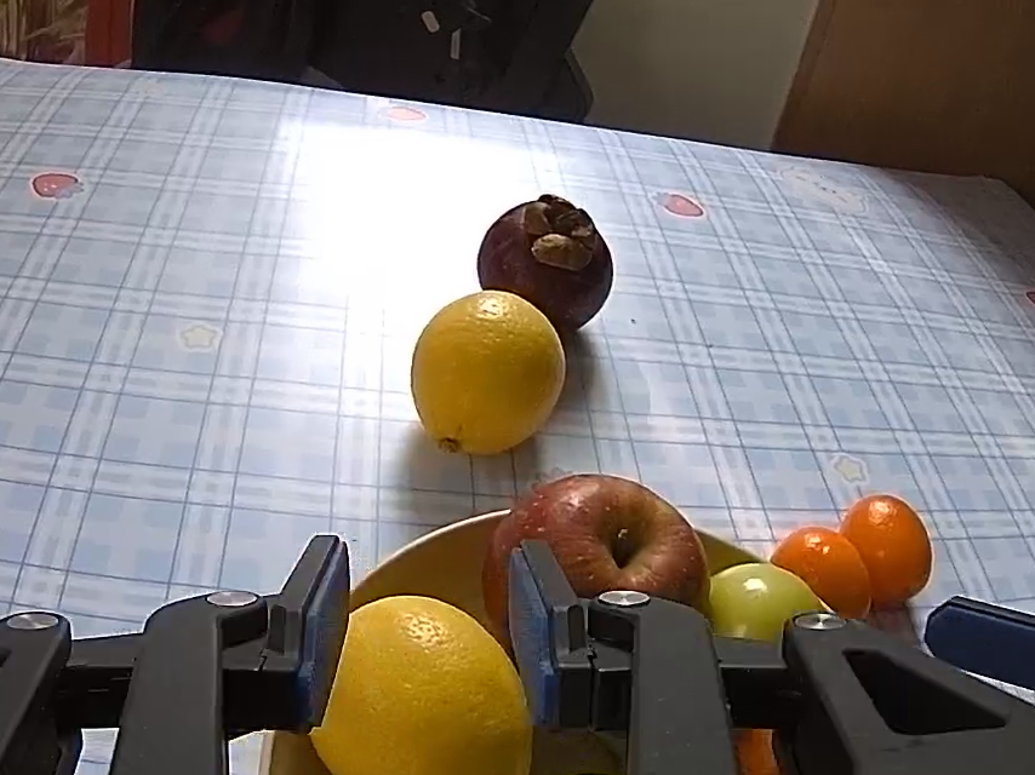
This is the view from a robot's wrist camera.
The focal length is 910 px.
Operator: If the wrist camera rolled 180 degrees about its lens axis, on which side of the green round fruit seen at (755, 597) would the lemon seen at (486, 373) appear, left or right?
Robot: Right.
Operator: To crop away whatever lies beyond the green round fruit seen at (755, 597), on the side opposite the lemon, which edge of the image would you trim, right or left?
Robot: Right.
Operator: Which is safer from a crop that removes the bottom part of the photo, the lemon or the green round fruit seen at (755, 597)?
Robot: The lemon.
